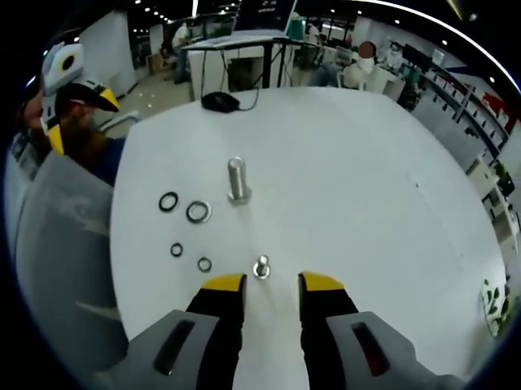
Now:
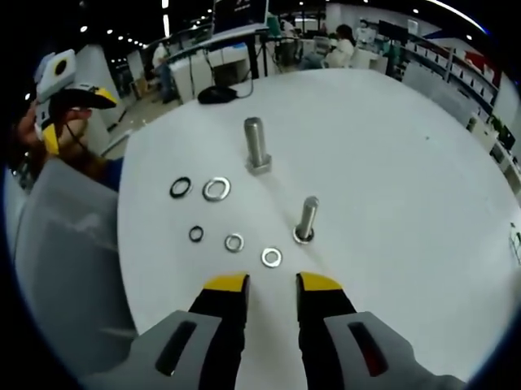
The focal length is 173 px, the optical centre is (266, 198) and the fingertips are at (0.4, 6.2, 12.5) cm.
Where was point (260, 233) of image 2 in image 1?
[228, 261]
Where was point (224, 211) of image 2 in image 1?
[202, 234]
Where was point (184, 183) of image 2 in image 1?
[172, 198]
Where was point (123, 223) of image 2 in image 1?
[115, 223]
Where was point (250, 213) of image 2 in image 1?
[223, 241]
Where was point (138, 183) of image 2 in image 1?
[132, 185]
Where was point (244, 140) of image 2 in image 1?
[227, 174]
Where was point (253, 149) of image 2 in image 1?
[234, 185]
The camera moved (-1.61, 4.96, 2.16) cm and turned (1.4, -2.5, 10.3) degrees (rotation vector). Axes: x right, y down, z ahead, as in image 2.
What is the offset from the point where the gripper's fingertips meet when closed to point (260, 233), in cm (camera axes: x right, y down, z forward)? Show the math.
In image 1: (228, 261)
Lens distortion: too large to triangulate
Depth by eye ≈ 16.5 cm
Right of the camera = (x − centre x) × depth ÷ focal length = (260 − 266) × 16.5 ÷ 173 = -0.6 cm
Down from the camera = (y − centre y) × depth ÷ focal length = (233 − 198) × 16.5 ÷ 173 = 3.3 cm
From the fingertips = (right, down, depth) − fingertips = (-0.6, 3.3, 16.5) − (0.4, 6.2, 12.5) = (-1.0, -2.9, 4.0) cm
Between the fingers? no
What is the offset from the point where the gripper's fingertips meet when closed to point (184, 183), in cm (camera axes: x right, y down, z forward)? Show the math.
In image 1: (172, 198)
Lens distortion: too large to triangulate
Depth by eye ≈ 21.4 cm
Right of the camera ≈ -11.1 cm
Down from the camera ≈ -2.1 cm
From the fingertips = (right, down, depth) − fingertips = (-11.1, -2.1, 21.4) − (0.4, 6.2, 12.5) = (-11.5, -8.3, 8.9) cm
Between the fingers? no
